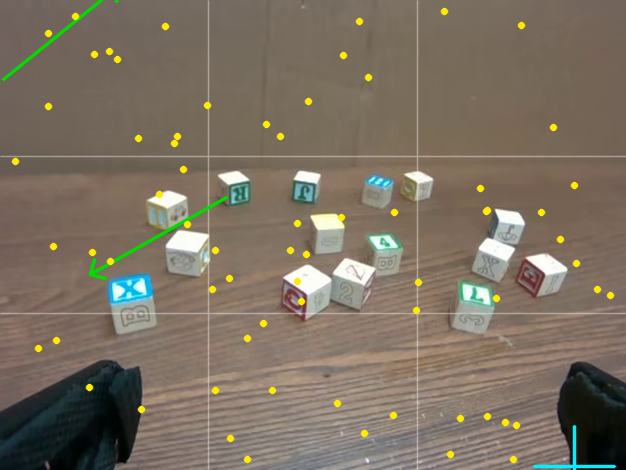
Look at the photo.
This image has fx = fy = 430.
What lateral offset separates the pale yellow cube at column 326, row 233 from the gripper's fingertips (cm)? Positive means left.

+0.8

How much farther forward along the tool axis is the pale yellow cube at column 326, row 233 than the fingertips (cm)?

32.1

